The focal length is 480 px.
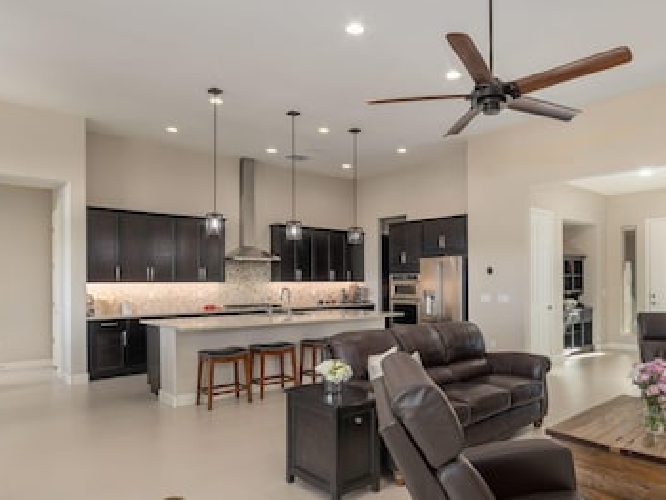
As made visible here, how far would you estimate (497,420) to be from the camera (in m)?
3.69

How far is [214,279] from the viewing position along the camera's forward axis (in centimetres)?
849

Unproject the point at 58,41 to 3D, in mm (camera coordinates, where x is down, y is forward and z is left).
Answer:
(-1867, 4757, 2447)

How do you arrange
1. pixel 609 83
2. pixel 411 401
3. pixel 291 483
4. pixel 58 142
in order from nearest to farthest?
pixel 411 401
pixel 291 483
pixel 609 83
pixel 58 142

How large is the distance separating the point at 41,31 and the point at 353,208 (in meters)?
6.72

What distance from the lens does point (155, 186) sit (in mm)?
8234

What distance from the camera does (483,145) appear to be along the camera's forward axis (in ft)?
24.1

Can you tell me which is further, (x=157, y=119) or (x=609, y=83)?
(x=157, y=119)

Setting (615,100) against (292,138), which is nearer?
(615,100)

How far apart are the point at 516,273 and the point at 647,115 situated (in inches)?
103

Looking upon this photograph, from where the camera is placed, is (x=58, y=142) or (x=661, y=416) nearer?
(x=661, y=416)

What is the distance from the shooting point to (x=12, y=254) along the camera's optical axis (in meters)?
7.89

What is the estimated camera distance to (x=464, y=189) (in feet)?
27.0

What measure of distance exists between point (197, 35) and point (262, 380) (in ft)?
11.8

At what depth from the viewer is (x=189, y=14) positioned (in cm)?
420

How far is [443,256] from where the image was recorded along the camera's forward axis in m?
8.17

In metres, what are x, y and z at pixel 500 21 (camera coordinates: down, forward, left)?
(-1.93, 4.12, -1.46)

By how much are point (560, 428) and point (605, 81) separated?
424cm

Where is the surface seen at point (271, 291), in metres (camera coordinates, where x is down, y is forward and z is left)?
(0.82, 9.28, 1.10)

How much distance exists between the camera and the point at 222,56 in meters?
4.94

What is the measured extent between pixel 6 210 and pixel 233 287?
3.55 metres

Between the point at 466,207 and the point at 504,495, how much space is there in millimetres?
6365

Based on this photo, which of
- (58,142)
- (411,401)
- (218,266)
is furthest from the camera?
(218,266)
